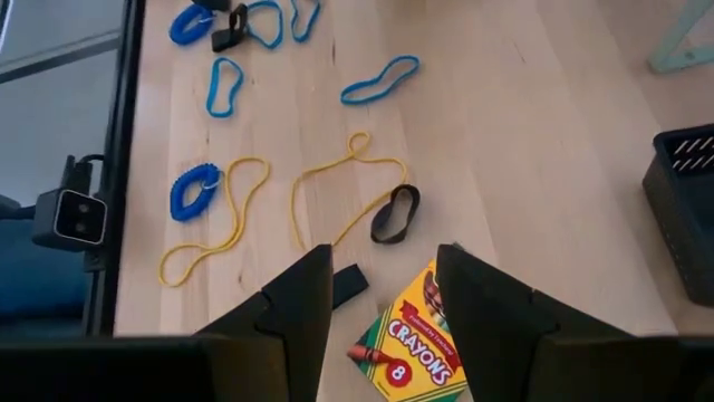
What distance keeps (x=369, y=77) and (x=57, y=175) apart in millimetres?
1784

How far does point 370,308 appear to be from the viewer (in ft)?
0.904

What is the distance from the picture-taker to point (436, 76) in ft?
1.082

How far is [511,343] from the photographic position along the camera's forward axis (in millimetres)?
67

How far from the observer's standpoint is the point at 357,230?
29.8cm

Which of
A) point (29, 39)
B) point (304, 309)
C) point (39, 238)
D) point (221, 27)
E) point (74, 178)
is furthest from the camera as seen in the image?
point (29, 39)

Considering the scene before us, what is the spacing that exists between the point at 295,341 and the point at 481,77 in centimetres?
31.4

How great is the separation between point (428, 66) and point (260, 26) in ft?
0.645

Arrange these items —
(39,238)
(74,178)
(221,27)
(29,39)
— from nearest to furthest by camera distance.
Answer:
(39,238)
(74,178)
(221,27)
(29,39)

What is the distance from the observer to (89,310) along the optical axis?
0.324 meters

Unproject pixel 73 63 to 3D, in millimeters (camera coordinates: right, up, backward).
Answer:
(-1399, 673, -1783)

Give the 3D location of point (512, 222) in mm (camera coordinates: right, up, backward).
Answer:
(119, -18, -274)

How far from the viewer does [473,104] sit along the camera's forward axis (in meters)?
0.313

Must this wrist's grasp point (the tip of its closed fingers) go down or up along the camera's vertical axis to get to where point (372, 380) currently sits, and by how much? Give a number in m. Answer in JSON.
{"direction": "down", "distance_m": 0.106}

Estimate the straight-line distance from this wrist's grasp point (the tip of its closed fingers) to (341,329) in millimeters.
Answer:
185

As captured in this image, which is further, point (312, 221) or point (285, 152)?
point (285, 152)

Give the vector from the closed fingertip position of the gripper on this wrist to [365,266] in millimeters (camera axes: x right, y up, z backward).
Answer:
(-3, -35, -178)

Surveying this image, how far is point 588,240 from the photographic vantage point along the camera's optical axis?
0.848 feet

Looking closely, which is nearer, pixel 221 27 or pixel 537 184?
pixel 537 184

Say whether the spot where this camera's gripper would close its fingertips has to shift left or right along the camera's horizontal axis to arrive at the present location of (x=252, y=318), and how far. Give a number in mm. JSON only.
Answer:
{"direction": "left", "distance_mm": 28}

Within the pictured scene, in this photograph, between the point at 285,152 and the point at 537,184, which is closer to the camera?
the point at 537,184

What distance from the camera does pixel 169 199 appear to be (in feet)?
1.147

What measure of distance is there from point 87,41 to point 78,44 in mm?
53

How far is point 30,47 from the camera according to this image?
6.226ft

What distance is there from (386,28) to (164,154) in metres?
0.258

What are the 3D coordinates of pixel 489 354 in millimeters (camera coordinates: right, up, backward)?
(28, -32, -75)

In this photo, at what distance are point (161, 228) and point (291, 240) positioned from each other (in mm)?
134
